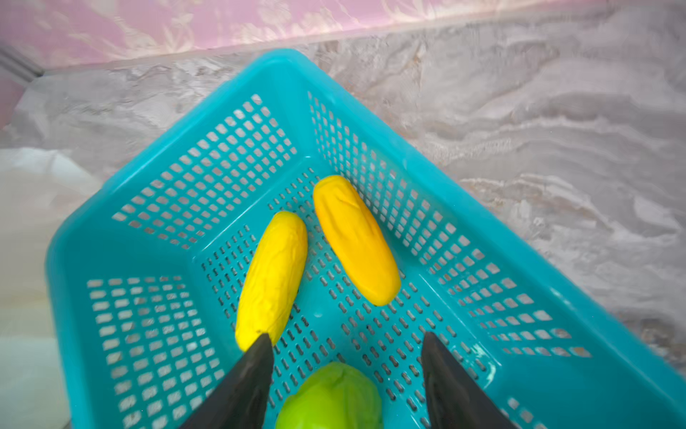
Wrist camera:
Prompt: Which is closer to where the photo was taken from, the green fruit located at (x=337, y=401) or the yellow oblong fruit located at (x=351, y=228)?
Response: green fruit

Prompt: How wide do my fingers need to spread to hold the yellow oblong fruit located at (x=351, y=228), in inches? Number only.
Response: 2

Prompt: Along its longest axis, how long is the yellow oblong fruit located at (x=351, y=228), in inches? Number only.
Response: 5

